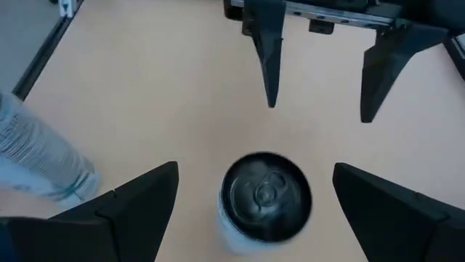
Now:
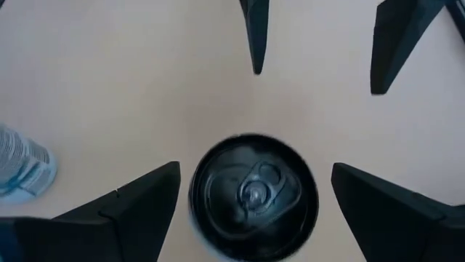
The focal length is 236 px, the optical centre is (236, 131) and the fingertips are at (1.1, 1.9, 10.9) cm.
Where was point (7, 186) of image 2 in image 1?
[67, 191]
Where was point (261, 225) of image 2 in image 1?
[270, 216]
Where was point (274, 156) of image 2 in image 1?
[280, 169]
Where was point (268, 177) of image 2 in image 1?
[275, 183]
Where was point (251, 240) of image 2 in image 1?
[263, 226]
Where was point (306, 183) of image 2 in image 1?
[303, 188]
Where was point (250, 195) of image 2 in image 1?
[262, 195]
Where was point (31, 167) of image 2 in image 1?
[84, 176]
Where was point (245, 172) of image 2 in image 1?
[258, 179]
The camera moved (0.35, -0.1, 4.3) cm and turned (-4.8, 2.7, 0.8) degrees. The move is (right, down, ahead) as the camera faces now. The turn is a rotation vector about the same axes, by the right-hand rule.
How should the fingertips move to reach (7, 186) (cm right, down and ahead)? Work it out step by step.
In image 1: (67, 191)
Lens distortion: small
Corrected for the turn = (67, 191) rotated by (4.8, -2.7, -0.8) degrees = (54, 175)
Disparity in x = 54 − 7 = 47 px
Pixels from centre = 54 − 236 = -182 px
Depth = (focal length × move right − pixels from centre × move ahead) ÷ disparity = (236 × 0.35 − (-182) × 4.3) ÷ 47 = (82.6 − (-782.6)) ÷ 47 = 865.2 ÷ 47 = 18.4 cm
Right of the camera ≈ -18.1 cm
Down from the camera ≈ 4.3 cm
Offset = (right, down, depth) − fingertips = (-18.1, 4.3, 18.4) − (1.1, 1.9, 10.9) = (-19.2, 2.4, 7.5) cm
Is that point where the fingertips would close? no
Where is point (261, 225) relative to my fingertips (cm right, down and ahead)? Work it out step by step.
In image 1: (270, 216)
Lens distortion: small
Corrected for the turn = (270, 216) rotated by (4.8, -2.7, -0.8) degrees = (259, 193)
Disparity in y = 193 − 225 = -32 px
Pixels from centre = 193 − 131 = 62 px
Depth = (focal length × move down − pixels from centre × move ahead) ÷ disparity = (236 × (-0.1) − 62 × 4.3) ÷ (-32) = (-23.6 − 266.6) ÷ (-32) = -290.2 ÷ (-32) = 9.1 cm
Right of the camera = (x − centre x) × depth ÷ focal length = (261 − 236) × 9.1 ÷ 236 = 1.0 cm
Down from the camera = (y − centre y) × depth ÷ focal length = (225 − 131) × 9.1 ÷ 236 = 3.6 cm
Offset = (right, down, depth) − fingertips = (1.0, 3.6, 9.1) − (1.1, 1.9, 10.9) = (-0.1, 1.7, -1.8) cm
Is that point where the fingertips would close? maybe
